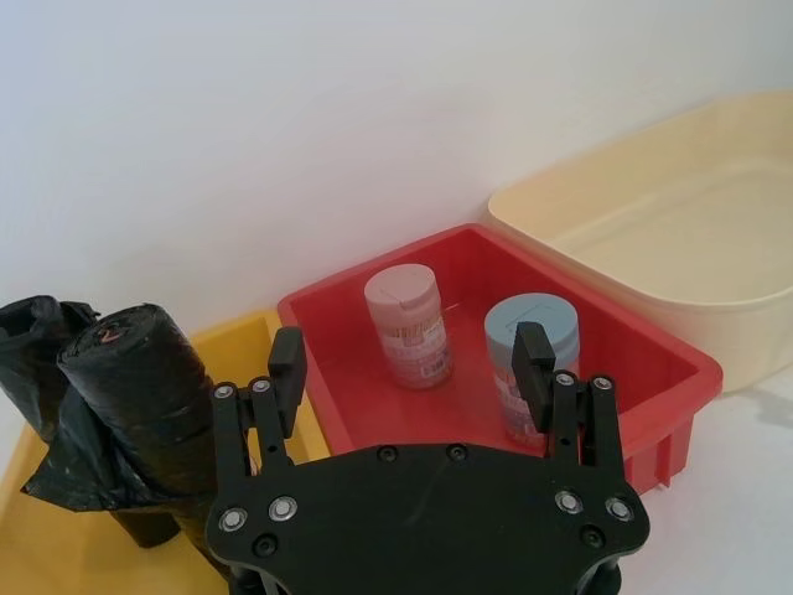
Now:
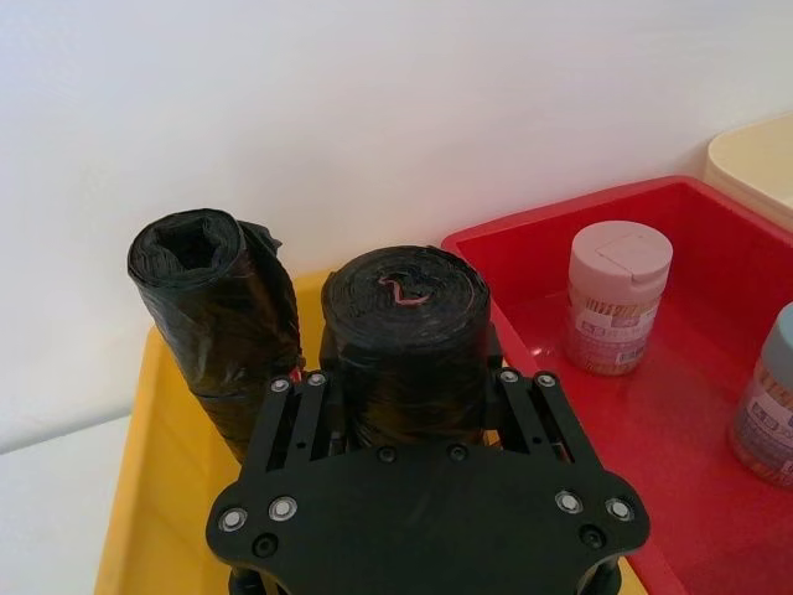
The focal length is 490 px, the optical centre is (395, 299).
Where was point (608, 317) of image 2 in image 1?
[400, 339]
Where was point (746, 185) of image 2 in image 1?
[506, 224]
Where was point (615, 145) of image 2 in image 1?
[413, 208]
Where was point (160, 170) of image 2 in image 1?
[21, 275]
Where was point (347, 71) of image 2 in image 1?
[167, 183]
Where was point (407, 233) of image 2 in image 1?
[250, 300]
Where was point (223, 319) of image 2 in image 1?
[45, 370]
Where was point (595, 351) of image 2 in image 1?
[404, 369]
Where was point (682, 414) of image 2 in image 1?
[476, 408]
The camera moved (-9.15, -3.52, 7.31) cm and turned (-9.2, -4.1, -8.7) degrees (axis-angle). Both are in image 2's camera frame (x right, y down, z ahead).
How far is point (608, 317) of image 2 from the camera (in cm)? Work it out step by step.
Match in image 1: (400, 339)
Lens distortion: small
With the camera's turn undone = (400, 339) rotated by (9.2, 4.1, 8.7) degrees = (435, 263)
Parallax in x = 435 - 608 = -173 px
Pixels from centre = 435 - 395 = 40 px
Depth = (focal length * move right - pixels from centre * move ahead) / parallax = (490 * (-9.15) - 40 * 7.31) / (-173) = (-4483.5 - 292.4) / (-173) = -4775.9 / (-173) = 27.6 cm
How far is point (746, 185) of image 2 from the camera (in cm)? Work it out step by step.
Match in image 1: (506, 224)
Lens distortion: small
With the camera's turn undone = (506, 224) rotated by (9.2, 4.1, 8.7) degrees = (565, 160)
Parallax in x = 565 - 746 = -181 px
Pixels from centre = 565 - 395 = 170 px
Depth = (focal length * move right - pixels from centre * move ahead) / parallax = (490 * (-9.15) - 170 * 7.31) / (-181) = (-4483.5 - 1242.7) / (-181) = -5726.2 / (-181) = 31.6 cm
